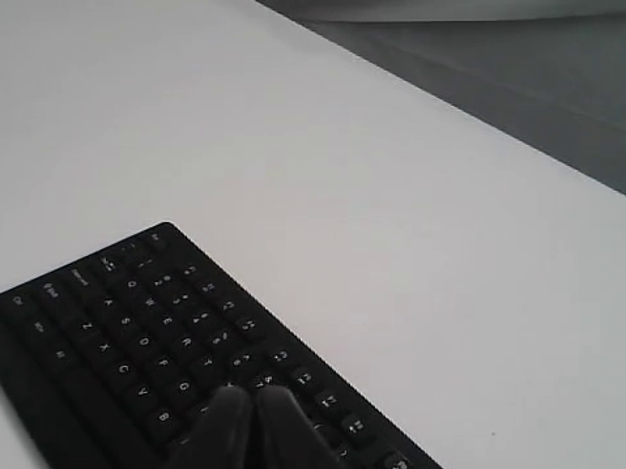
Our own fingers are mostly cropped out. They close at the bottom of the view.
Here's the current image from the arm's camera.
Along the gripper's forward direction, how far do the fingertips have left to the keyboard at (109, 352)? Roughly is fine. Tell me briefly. I'd say 22 centimeters.
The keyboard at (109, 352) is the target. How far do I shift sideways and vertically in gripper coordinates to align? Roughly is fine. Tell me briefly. Move 7 centimeters to the left and 8 centimeters down.
